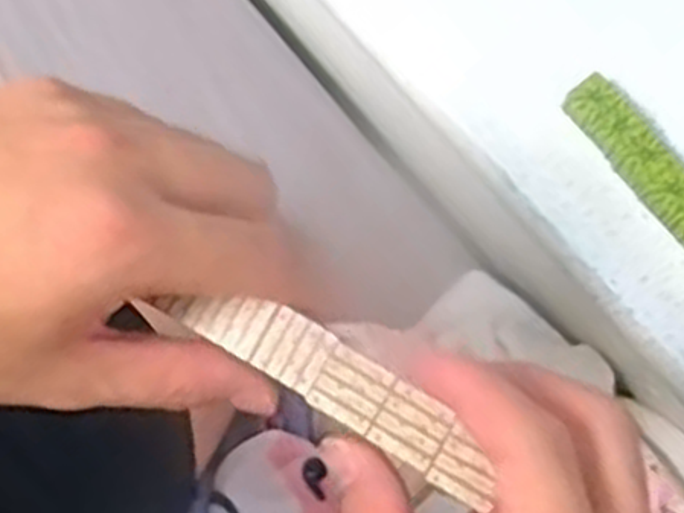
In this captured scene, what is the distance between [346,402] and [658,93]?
1.142 ft

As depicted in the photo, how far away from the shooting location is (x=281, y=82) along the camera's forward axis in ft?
3.054

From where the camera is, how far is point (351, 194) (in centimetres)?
92.2

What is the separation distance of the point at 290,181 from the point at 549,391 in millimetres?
630

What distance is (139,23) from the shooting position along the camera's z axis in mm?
934

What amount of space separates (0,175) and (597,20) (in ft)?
1.328

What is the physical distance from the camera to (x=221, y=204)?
32.5 centimetres

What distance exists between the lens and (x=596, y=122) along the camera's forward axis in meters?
0.573

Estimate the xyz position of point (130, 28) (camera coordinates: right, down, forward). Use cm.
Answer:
(-17.5, -18.9, 93.4)

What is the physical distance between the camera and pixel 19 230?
0.961ft

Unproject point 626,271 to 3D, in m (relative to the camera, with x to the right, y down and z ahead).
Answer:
(0.143, 0.007, 0.570)

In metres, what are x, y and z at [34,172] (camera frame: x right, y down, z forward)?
(-0.081, -0.022, 0.300)

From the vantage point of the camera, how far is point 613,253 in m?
0.573

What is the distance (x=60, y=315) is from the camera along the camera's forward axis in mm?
294

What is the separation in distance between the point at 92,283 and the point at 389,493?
0.101m

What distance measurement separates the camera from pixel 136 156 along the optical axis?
1.010ft
